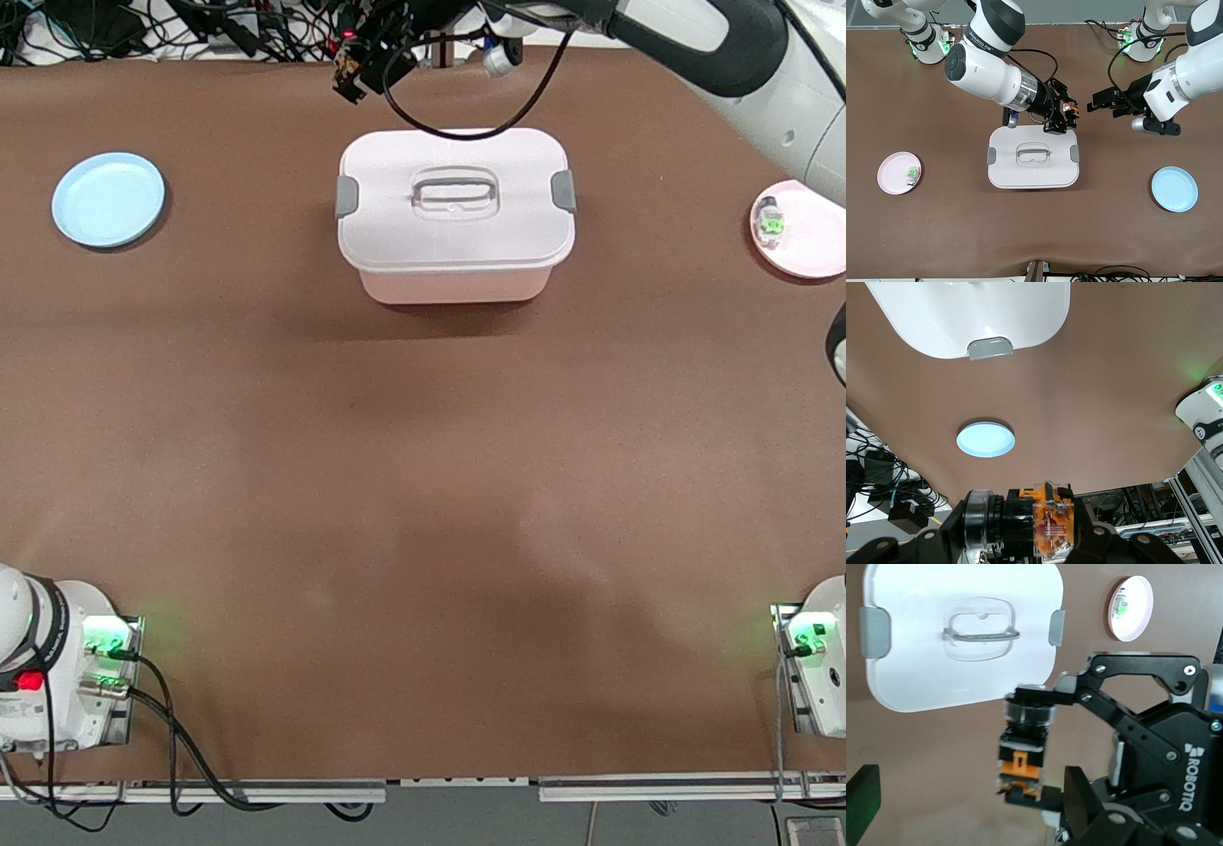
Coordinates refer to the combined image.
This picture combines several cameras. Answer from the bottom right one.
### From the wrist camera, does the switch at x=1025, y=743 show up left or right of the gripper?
right

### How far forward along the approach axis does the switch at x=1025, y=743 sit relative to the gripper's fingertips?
42 millimetres

